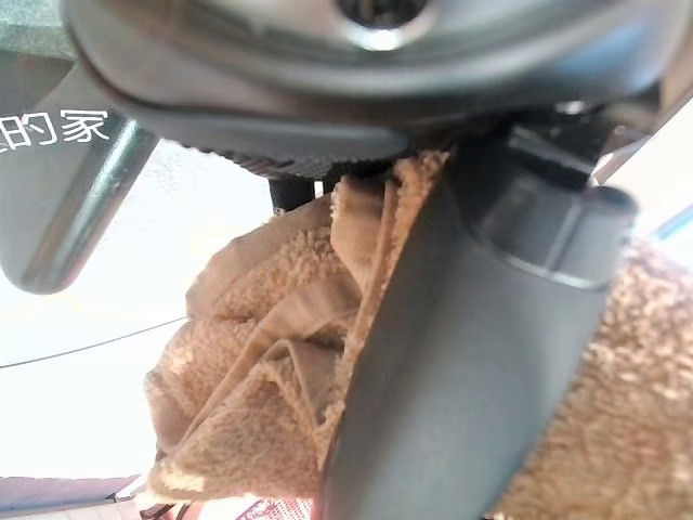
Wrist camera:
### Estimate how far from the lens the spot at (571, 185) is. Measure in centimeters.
approximately 5.5 centimeters

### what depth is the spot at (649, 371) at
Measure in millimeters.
approximately 70 millimeters

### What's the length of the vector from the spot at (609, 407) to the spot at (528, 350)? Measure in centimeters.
approximately 2.7 centimeters

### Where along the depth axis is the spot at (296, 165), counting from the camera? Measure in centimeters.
approximately 7.7 centimeters

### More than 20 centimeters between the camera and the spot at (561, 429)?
no

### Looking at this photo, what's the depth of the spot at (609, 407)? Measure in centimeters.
approximately 7.1 centimeters

